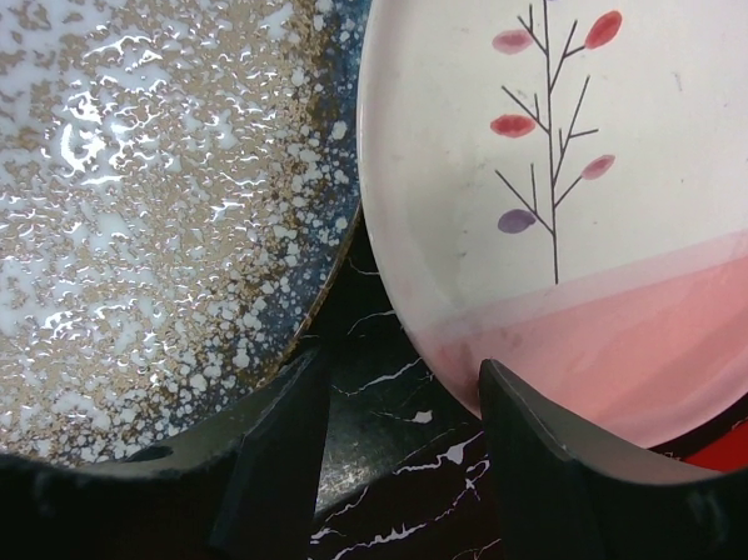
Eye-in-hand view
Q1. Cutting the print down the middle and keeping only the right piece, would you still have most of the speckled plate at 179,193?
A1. no

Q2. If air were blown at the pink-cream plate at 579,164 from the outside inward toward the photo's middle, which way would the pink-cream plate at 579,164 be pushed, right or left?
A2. left

